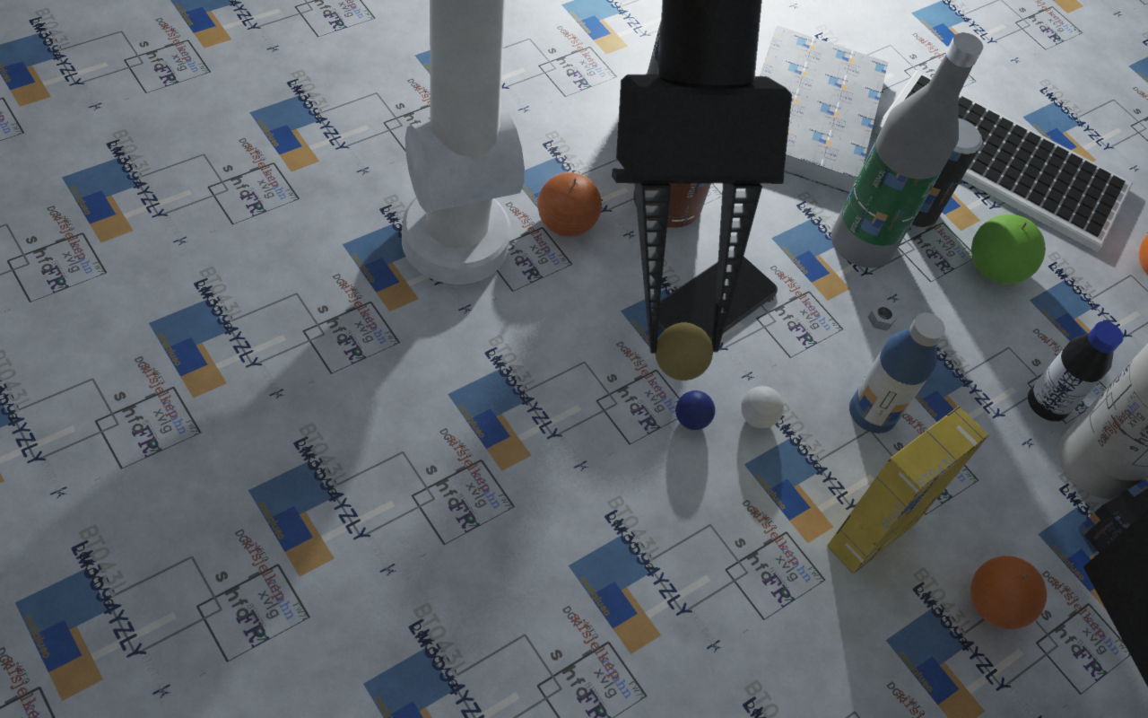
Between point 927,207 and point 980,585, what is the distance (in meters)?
0.47

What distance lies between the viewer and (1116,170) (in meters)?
1.58

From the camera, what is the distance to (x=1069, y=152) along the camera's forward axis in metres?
1.57

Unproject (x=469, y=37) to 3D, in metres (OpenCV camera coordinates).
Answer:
(-0.092, -0.284, 1.110)

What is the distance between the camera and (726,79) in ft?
2.51

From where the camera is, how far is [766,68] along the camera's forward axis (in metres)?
1.55

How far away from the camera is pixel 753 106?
0.78 m

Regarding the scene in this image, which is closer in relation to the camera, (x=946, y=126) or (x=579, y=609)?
(x=579, y=609)

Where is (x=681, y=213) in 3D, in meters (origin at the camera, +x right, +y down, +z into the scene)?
(0.119, -0.161, 1.391)

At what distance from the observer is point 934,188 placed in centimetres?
141.7

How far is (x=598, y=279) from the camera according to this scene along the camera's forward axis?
1361mm

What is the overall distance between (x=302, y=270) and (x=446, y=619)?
412 millimetres

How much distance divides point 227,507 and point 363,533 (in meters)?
0.13

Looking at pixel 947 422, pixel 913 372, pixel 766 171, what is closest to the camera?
pixel 766 171

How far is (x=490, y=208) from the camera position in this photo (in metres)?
1.29

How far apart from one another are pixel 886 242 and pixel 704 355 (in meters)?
0.61

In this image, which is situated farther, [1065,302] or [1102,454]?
[1065,302]

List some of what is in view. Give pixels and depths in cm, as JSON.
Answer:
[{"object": "bottle", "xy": [905, 161], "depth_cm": 129.1}]
